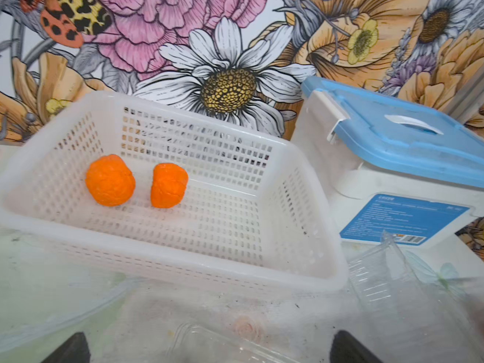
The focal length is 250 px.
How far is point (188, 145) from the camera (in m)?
0.395
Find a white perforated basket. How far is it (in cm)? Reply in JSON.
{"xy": [248, 231], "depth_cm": 39.4}
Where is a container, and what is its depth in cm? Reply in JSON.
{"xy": [410, 175], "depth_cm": 32.4}
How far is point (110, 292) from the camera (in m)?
0.281
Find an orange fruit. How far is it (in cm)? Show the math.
Pixel: (109, 176)
Edges: (90, 193), (129, 169)
Apparent size = sqrt((129 - 90)^2 + (193 - 169)^2) = 46 px
Actual size: about 5.9 cm
Distance = focal length * actual size / apparent size = 250 * 5.9 / 46 = 32.1 cm
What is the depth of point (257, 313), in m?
0.304
